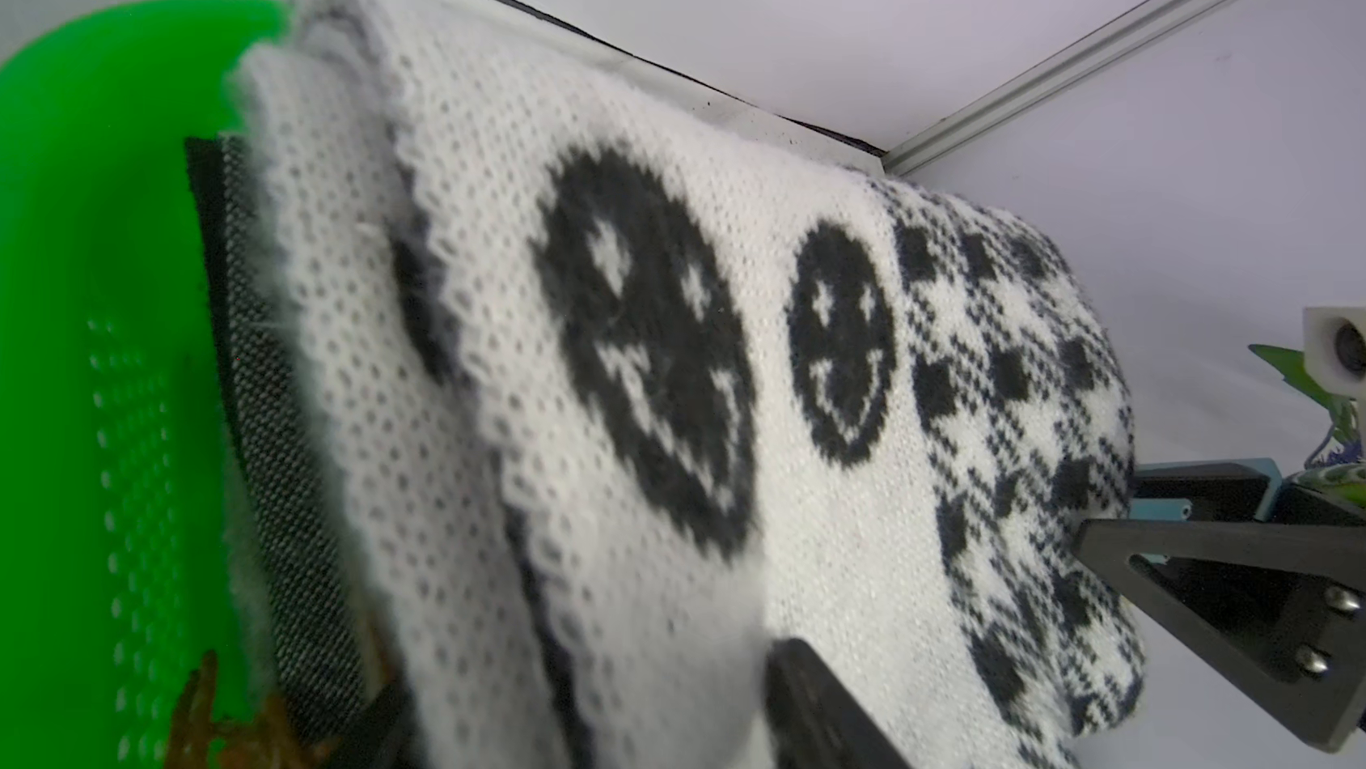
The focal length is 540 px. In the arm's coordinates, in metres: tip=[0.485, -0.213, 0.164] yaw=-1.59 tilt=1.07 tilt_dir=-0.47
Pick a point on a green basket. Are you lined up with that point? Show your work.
Green basket: pixel (71, 445)
Going straight down, the gripper lands at: (627, 666)
Gap right in the picture ≈ -0.088 m
Gap up in the picture ≈ 0.034 m
Picture right, in the arm's axes = (cos(yaw), sin(yaw)) = (cos(-1.59), sin(-1.59)) = (-0.019, -1.000)
Picture up, in the arm's axes = (-sin(yaw), cos(yaw)) = (1.000, -0.019)
Move = gap right * picture right + gap up * picture up = -0.088 * (-0.019, -1.000) + 0.034 * (1.000, -0.019) = (0.036, 0.087) m
Target = tip + move = (0.485, -0.213) + (0.036, 0.087) = (0.521, -0.126) m
Distance to move = sqrt(0.036^2 + 0.087^2) = 0.094 m
Lined up (within 0.02 m)? 0.094 >= 0.02, so no
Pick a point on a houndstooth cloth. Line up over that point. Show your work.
Houndstooth cloth: pixel (729, 395)
Going straight down, the gripper lands at: (627, 666)
Gap right in the picture ≈ 0.001 m
Gap up in the picture ≈ 0.040 m
Picture right, in the arm's axes = (cos(yaw), sin(yaw)) = (cos(-1.59), sin(-1.59)) = (-0.019, -1.000)
Picture up, in the arm's axes = (-sin(yaw), cos(yaw)) = (1.000, -0.019)
Move = gap right * picture right + gap up * picture up = 0.001 * (-0.019, -1.000) + 0.040 * (1.000, -0.019) = (0.040, -0.002) m
Target = tip + move = (0.485, -0.213) + (0.040, -0.002) = (0.525, -0.215) m
Distance to move = sqrt(0.040^2 + (-0.002)^2) = 0.040 m
Lined up to begin with (within 0.02 m)? 0.040 >= 0.02, so no
